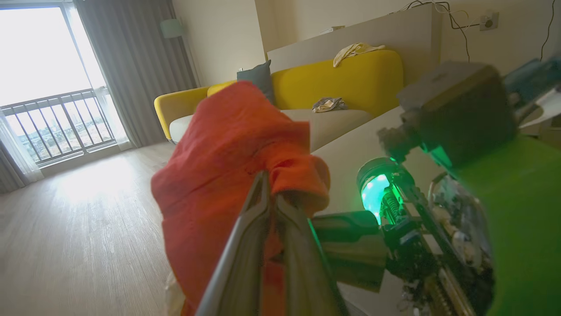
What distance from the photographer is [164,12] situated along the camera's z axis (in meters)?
3.200

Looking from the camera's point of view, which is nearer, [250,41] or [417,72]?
[417,72]

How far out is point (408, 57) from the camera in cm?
131.3

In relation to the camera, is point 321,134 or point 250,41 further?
point 250,41

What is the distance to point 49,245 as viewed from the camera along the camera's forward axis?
1165mm

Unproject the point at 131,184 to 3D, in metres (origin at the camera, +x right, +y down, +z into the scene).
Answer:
(-1.255, 0.283, 1.818)

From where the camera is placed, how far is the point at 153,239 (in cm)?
106.6

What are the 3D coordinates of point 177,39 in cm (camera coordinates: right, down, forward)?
(-160.9, -177.1, 337.5)

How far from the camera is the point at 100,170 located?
2.392m

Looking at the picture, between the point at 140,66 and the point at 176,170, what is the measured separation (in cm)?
378.5

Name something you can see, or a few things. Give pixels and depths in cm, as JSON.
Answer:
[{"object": "yellow sofa", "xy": [341, 74], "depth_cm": 141.1}]

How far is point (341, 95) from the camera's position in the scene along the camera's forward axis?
143.7 centimetres

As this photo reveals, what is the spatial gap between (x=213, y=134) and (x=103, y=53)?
12.324ft

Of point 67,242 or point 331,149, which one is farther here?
point 67,242

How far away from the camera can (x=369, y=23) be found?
1.420m

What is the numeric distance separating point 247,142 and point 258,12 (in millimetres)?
2545

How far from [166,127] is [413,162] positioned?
282.5 centimetres

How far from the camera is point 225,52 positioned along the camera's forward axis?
281.3 centimetres
